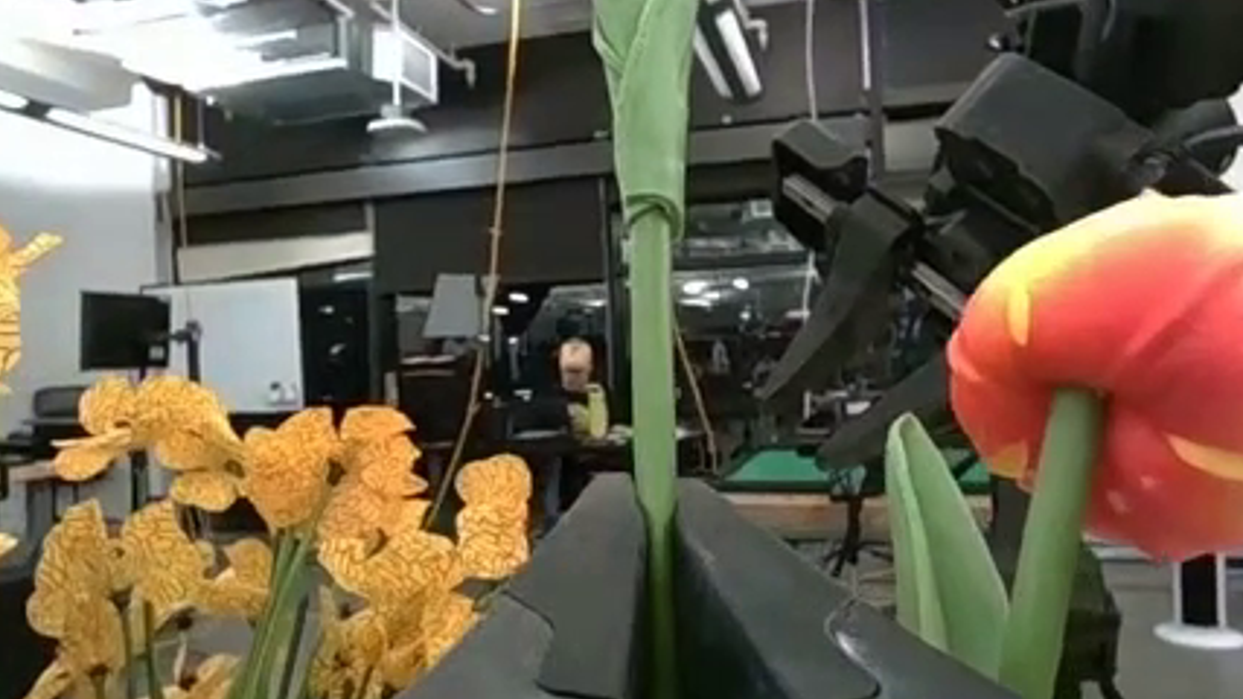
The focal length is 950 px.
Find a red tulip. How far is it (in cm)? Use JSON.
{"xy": [1200, 307], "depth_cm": 7.7}
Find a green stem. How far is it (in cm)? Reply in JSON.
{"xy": [1075, 415], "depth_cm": 8.5}
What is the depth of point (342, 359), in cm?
527.9
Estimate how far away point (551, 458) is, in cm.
445.8
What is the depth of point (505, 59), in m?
5.082
